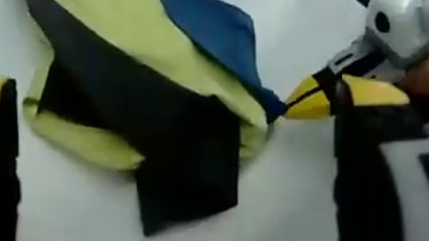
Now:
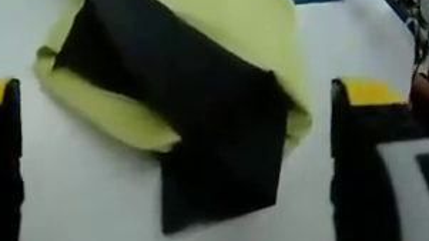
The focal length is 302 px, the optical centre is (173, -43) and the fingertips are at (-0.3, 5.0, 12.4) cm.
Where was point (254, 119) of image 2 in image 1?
[207, 135]
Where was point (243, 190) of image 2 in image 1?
[211, 194]
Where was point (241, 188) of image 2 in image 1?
[209, 193]
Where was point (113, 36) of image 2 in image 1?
[80, 81]
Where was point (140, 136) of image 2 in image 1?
[114, 158]
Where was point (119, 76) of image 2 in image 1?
[90, 112]
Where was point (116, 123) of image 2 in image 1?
[92, 150]
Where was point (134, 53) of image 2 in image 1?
[98, 93]
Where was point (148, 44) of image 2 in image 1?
[110, 85]
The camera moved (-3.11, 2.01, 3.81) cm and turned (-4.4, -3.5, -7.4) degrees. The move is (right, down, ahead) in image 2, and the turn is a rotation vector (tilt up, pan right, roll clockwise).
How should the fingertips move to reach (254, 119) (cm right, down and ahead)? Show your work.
In image 1: (207, 135)
Lens distortion: too large to triangulate
Depth by eye: about 17.0 cm
Right of the camera: about 5.3 cm
Down from the camera: about 10.5 cm
Offset = (right, down, depth) - fingertips = (5.3, 10.5, 17.0) - (-0.3, 5.0, 12.4) = (5.6, 5.5, 4.6) cm
Would closing now pinch that exact spot? no
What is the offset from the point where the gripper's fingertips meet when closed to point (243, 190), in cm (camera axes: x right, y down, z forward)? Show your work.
In image 1: (211, 194)
Lens distortion: too large to triangulate
Depth by eye: about 14.1 cm
Right of the camera: about 4.4 cm
Down from the camera: about 14.4 cm
Offset = (right, down, depth) - fingertips = (4.4, 14.4, 14.1) - (-0.3, 5.0, 12.4) = (4.7, 9.4, 1.7) cm
Would closing now pinch that exact spot? no
